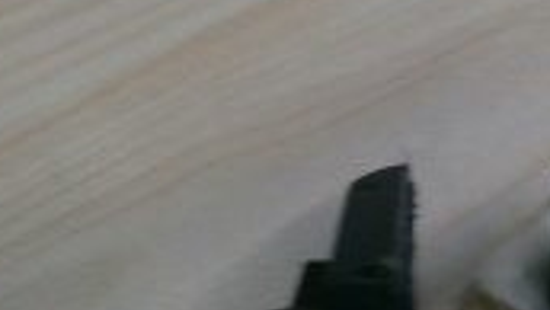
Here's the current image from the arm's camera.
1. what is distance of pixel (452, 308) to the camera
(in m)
0.103 meters
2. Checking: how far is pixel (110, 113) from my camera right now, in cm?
13.3 centimeters
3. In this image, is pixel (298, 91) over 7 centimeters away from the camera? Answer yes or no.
yes
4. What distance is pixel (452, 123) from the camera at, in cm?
12.2 centimeters
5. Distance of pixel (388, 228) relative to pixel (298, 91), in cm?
5.2 centimeters
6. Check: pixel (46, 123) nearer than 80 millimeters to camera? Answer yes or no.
no
